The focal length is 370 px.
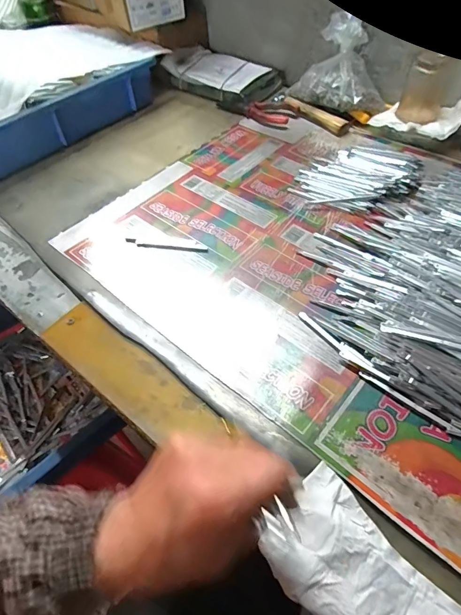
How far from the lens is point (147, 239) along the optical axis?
0.469 meters

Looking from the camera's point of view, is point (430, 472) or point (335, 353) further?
point (335, 353)

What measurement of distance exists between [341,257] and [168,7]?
1.881 ft

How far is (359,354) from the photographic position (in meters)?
0.344

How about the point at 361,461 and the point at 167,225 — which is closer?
the point at 361,461

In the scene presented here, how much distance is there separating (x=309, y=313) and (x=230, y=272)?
0.343ft

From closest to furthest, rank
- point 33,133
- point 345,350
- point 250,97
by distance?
point 345,350, point 33,133, point 250,97

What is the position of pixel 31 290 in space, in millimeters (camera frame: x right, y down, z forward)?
(-230, -20, 430)

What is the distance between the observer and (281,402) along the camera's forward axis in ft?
1.068

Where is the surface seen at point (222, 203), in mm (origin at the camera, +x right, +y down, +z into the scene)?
(-10, -139, 500)

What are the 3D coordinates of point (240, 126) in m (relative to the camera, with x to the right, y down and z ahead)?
(0.017, -0.301, 0.621)

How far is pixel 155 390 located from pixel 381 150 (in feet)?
1.523

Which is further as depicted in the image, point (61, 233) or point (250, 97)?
point (250, 97)

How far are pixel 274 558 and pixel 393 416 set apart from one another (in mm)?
147

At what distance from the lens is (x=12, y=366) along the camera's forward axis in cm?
55.1

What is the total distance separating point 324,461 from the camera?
0.291m

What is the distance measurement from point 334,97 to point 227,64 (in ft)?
0.803

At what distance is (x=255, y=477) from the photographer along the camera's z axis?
201 millimetres

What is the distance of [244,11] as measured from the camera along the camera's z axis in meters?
0.670

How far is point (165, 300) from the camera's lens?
407 mm

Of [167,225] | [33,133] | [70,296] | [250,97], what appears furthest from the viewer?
[250,97]

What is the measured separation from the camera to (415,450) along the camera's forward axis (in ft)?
0.976

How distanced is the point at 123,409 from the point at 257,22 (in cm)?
71.2
